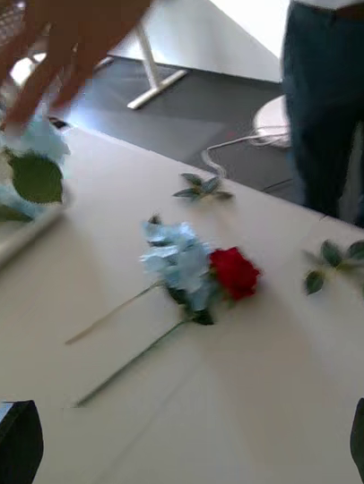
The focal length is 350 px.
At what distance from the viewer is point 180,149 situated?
7.371 feet

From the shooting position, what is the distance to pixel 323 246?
578mm

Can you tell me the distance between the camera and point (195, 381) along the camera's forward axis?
49.6 centimetres

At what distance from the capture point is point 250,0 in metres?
2.098

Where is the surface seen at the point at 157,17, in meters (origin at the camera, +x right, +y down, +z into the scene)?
(-0.193, -1.768, 2.722)

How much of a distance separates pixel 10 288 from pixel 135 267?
0.272 m

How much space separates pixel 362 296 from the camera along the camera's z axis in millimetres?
508

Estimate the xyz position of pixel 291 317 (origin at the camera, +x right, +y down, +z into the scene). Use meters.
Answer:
(0.162, 0.111, 0.519)

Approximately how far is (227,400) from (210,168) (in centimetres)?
169.9

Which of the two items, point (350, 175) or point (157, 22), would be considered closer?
point (350, 175)

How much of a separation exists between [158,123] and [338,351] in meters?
2.327

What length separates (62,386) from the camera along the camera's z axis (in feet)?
1.791

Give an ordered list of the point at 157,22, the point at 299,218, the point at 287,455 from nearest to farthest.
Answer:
the point at 287,455, the point at 299,218, the point at 157,22

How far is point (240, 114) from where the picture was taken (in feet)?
7.585

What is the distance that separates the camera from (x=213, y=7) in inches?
91.10

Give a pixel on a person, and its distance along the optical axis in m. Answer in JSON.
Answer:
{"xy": [345, 84], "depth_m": 0.750}

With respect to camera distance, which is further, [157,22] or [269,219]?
[157,22]

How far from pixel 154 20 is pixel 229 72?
759mm
